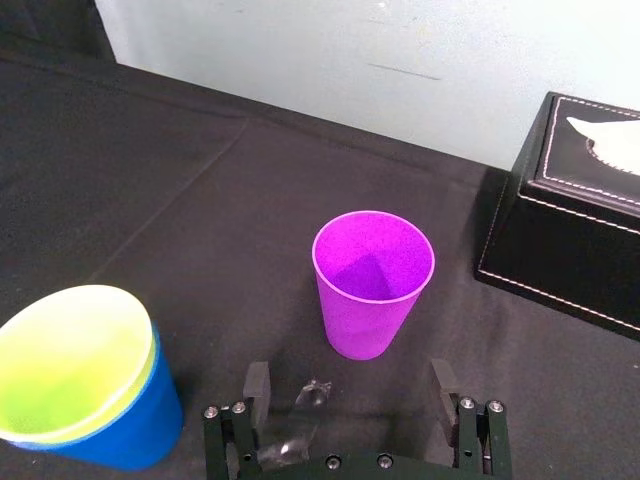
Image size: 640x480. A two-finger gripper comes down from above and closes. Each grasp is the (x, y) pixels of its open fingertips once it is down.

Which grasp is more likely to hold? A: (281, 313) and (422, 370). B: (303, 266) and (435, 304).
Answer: B

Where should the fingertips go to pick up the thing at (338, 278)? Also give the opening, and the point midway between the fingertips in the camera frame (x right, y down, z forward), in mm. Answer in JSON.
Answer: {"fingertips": [[295, 271], [441, 299]], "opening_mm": 85, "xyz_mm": [25, 22, 227]}

